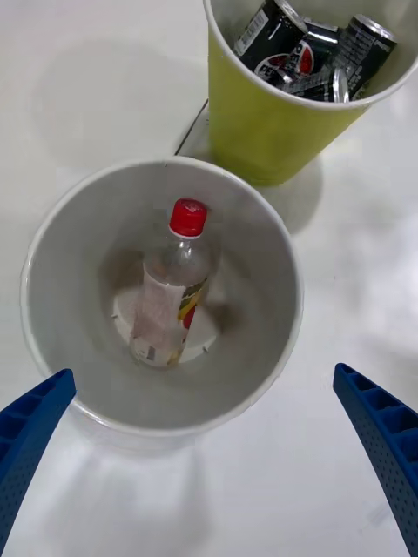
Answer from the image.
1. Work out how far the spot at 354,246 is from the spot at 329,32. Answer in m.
Approx. 0.276 m.
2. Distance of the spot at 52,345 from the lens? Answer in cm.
Approx. 25.8 cm.
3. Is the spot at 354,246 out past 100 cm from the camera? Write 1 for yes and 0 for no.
0
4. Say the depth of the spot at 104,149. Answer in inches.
Approx. 19.3 in.
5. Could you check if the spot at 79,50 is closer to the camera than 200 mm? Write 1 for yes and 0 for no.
0
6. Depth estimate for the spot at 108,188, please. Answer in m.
Approx. 0.271 m.
